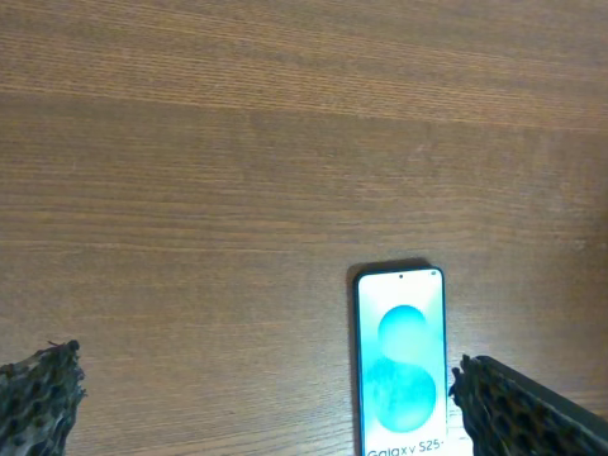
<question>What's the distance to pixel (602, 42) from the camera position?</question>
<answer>39.6 cm</answer>
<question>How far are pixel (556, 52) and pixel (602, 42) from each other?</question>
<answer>5.3 cm</answer>
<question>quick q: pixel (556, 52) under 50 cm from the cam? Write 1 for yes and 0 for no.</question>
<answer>1</answer>
